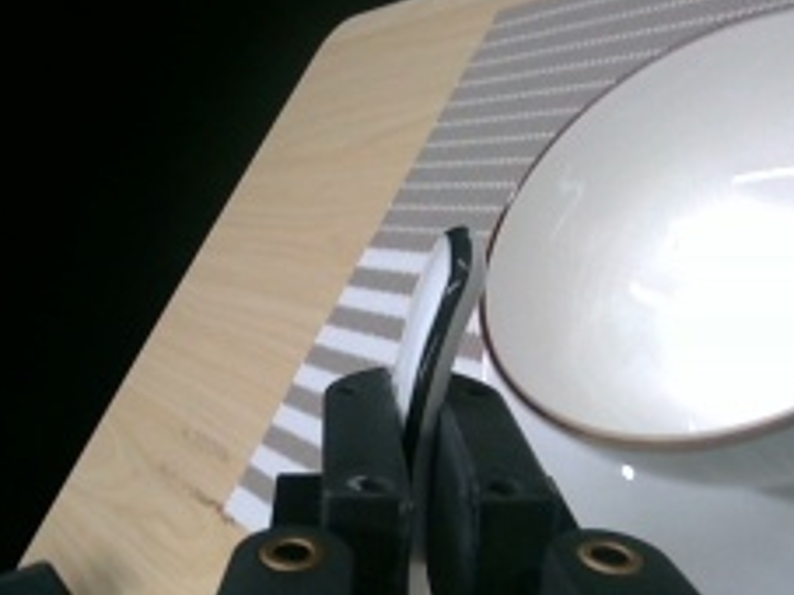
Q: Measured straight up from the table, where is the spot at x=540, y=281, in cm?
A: 6.4 centimetres
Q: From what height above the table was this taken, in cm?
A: 21.0 centimetres
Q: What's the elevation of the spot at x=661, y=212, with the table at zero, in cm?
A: 5.6 centimetres
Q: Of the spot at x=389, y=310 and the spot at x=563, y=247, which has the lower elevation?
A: The spot at x=389, y=310
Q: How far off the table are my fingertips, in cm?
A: 13.7 centimetres
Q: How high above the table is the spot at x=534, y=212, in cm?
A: 6.9 centimetres
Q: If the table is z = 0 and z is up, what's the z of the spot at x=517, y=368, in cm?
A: 7.1 centimetres
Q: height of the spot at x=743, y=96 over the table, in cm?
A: 6.3 centimetres
